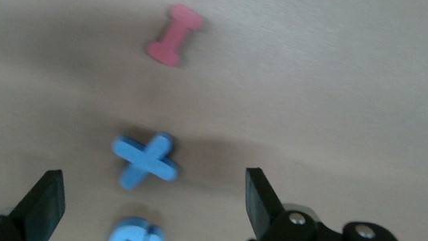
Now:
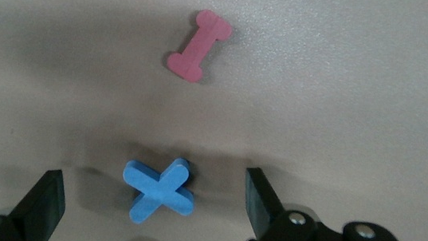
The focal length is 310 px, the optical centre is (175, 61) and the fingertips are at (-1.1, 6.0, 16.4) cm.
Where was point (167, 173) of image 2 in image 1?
[151, 145]
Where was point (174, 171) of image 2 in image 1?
[158, 143]
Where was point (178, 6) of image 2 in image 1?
[156, 1]
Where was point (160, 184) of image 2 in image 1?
[146, 154]
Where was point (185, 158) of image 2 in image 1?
[166, 131]
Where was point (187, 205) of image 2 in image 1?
[171, 172]
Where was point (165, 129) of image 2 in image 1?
[147, 107]
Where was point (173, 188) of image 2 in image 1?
[157, 158]
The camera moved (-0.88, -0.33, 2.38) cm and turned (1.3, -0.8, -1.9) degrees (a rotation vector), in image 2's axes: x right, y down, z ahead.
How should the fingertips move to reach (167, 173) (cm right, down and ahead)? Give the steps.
Same point in image 1: (151, 145)
Lens distortion: small
Corrected for the turn = (151, 145) rotated by (-1.3, 0.8, 1.9) degrees = (152, 152)
Disparity in y = 152 - 173 = -21 px
Pixels from centre = 152 - 61 = 91 px
Depth = (focal length * move down - pixels from centre * move ahead) / disparity = (310 * (-0.33) - 91 * 2.38) / (-21) = (-102.3 - 216.58) / (-21) = -318.88 / (-21) = 15.2 cm
Right of the camera = (x - centre x) * depth / focal length = (167 - 175) * 15.2 / 310 = -0.4 cm
Down from the camera = (y - centre y) * depth / focal length = (173 - 61) * 15.2 / 310 = 5.5 cm
From the fingertips = (right, down, depth) - fingertips = (-0.4, 5.5, 15.2) - (-1.1, 6.0, 16.4) = (0.7, -0.5, -1.2) cm
Between the fingers? yes
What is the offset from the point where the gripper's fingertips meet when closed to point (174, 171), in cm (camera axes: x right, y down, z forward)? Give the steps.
Same point in image 1: (158, 143)
Lens distortion: small
Corrected for the turn = (158, 143) rotated by (-1.3, 0.8, 1.9) degrees = (159, 150)
Disparity in y = 150 - 171 = -21 px
Pixels from centre = 150 - 61 = 89 px
Depth = (focal length * move down - pixels from centre * move ahead) / disparity = (310 * (-0.33) - 89 * 2.38) / (-21) = (-102.3 - 211.82) / (-21) = -314.12 / (-21) = 15.0 cm
Right of the camera = (x - centre x) * depth / focal length = (174 - 175) * 15.0 / 310 = 0.0 cm
Down from the camera = (y - centre y) * depth / focal length = (171 - 61) * 15.0 / 310 = 5.3 cm
From the fingertips = (right, down, depth) - fingertips = (0.0, 5.3, 15.0) - (-1.1, 6.0, 16.4) = (1.1, -0.7, -1.4) cm
Between the fingers? yes
